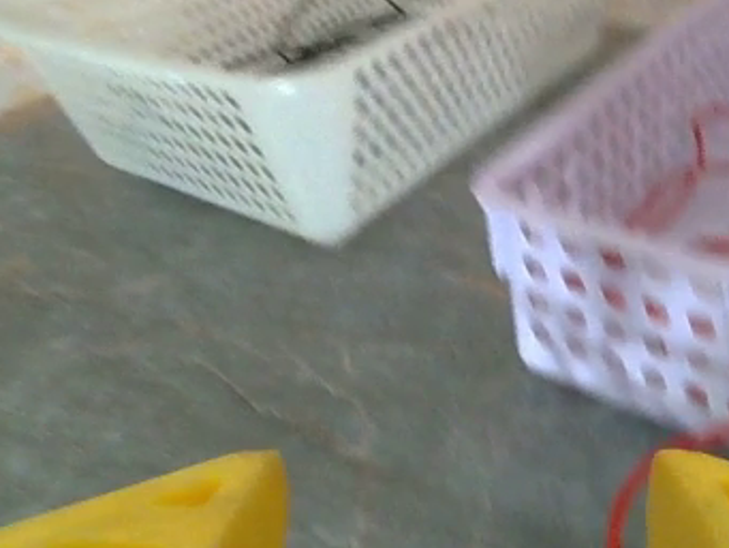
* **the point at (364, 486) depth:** 29.1cm.
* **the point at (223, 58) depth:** 56.8cm.
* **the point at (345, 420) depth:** 31.7cm.
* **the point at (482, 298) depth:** 36.0cm.
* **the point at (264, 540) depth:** 8.9cm.
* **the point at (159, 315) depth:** 38.7cm.
